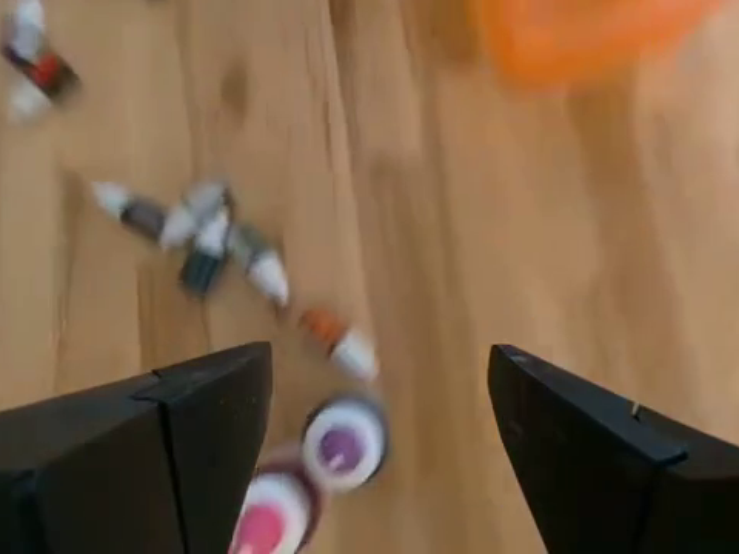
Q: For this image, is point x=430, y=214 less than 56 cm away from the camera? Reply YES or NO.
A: YES.
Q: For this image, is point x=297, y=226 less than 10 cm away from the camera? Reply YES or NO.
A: NO.
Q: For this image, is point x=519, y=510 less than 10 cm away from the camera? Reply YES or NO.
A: NO.
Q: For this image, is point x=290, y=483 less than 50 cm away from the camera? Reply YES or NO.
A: YES.
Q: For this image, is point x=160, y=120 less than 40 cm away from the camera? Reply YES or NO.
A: YES.
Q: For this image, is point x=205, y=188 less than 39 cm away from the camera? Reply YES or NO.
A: YES.
